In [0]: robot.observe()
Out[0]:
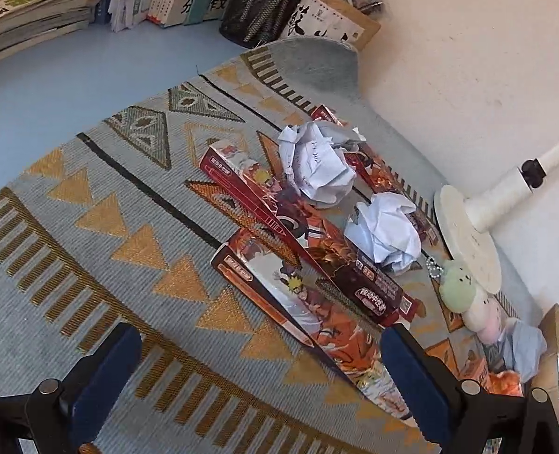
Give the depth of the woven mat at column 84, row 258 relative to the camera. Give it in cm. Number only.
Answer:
11
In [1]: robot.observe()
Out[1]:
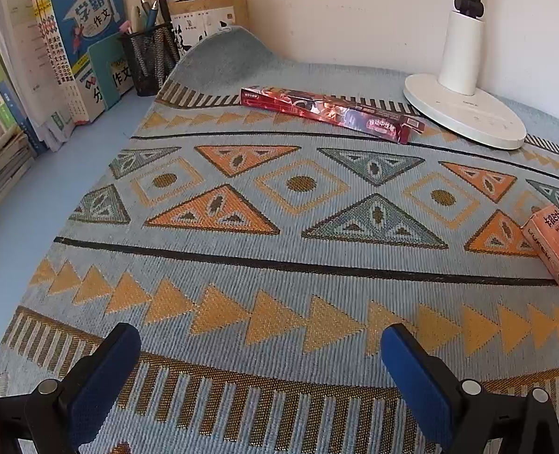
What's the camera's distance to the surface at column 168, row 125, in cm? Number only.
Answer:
26
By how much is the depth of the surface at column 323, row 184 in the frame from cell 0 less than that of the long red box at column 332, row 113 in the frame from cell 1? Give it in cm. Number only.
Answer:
6
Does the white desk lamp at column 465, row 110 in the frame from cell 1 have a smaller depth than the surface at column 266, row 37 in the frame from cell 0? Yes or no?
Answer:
Yes.
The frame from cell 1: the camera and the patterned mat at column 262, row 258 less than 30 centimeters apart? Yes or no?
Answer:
Yes.
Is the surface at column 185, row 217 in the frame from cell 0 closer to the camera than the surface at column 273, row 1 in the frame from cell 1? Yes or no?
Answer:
Yes.
